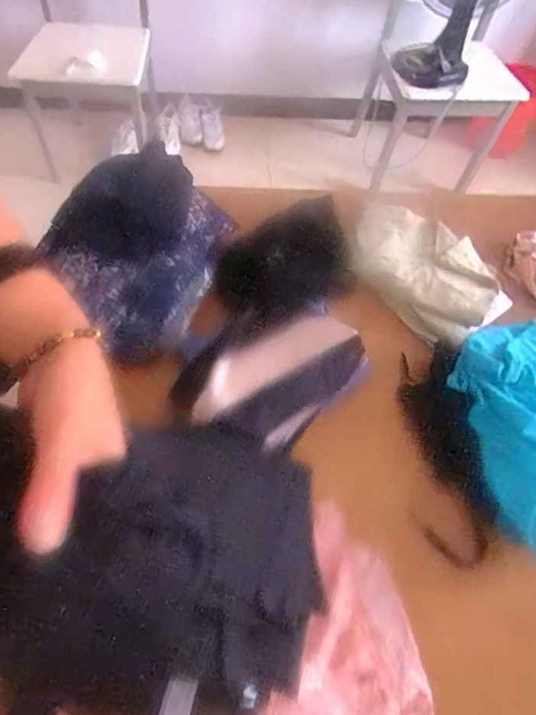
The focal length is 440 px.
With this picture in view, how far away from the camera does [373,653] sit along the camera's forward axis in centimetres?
51.8

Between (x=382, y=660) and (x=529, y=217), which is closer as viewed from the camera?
(x=382, y=660)

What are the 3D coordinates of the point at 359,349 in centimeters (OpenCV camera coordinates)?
(12.7, -1.3, 63.6)

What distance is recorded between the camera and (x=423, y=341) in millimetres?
745

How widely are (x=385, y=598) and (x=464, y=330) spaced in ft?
1.36

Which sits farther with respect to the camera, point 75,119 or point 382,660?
point 75,119

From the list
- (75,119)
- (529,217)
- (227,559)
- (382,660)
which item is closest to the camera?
(227,559)

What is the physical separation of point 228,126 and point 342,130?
0.67 meters

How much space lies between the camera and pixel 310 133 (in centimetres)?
205.1

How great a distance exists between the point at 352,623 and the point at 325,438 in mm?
245

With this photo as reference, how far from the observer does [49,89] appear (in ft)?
4.57

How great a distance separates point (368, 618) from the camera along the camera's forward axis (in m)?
0.54

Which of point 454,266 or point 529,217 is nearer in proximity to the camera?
point 454,266

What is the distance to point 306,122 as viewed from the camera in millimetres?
2027

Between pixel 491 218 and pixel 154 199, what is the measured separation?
2.810 feet

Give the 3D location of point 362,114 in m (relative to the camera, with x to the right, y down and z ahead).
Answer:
(0.414, -1.085, 1.944)

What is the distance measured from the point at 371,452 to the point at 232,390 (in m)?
0.23

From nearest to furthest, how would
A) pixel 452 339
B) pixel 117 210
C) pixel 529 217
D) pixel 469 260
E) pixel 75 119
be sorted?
pixel 117 210 < pixel 452 339 < pixel 469 260 < pixel 529 217 < pixel 75 119

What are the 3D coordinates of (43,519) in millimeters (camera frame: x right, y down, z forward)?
(-106, 76, 200)

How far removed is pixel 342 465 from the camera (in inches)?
26.41

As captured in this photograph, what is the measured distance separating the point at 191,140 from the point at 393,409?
5.275 ft

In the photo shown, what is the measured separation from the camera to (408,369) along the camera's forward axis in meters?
0.73

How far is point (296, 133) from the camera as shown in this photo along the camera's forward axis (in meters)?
2.10
